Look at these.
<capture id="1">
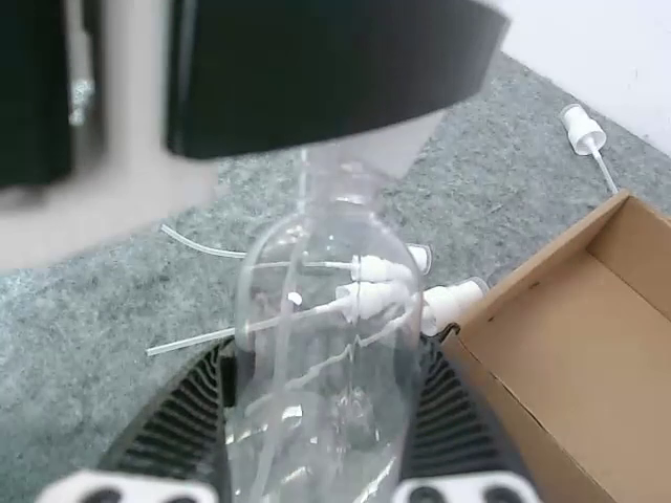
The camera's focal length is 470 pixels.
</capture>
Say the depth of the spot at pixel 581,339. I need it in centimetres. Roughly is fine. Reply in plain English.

It's 28 centimeters away.

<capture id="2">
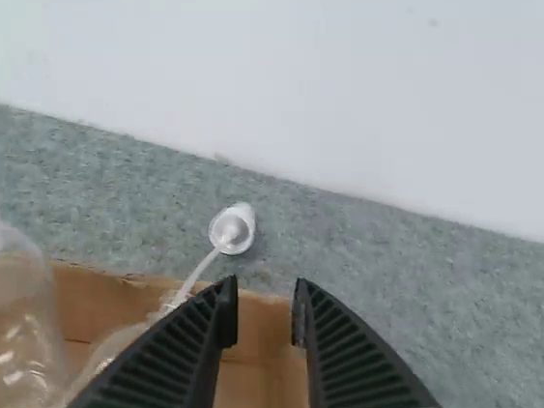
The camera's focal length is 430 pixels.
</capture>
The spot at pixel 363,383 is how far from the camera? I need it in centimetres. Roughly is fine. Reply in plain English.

About 9 centimeters.

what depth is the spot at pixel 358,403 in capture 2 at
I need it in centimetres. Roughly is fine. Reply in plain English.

It's about 9 centimeters away.

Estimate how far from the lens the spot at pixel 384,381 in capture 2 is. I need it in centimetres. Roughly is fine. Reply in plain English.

About 9 centimeters from the camera.

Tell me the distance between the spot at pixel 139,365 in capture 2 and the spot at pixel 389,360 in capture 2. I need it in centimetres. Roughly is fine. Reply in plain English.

6 centimeters or so.

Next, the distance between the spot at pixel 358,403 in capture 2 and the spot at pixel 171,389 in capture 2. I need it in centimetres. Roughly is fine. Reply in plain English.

I get 4 centimeters.

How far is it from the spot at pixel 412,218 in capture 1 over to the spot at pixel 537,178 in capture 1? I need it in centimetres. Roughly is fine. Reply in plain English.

Straight line: 11 centimeters.

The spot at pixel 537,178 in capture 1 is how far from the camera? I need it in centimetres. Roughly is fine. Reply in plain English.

36 centimeters.

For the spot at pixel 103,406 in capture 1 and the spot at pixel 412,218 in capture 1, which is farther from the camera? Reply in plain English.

The spot at pixel 412,218 in capture 1.

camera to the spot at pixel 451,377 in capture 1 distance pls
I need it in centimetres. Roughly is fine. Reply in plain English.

11 centimeters or so.

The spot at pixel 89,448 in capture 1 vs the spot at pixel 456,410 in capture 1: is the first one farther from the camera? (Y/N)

Y

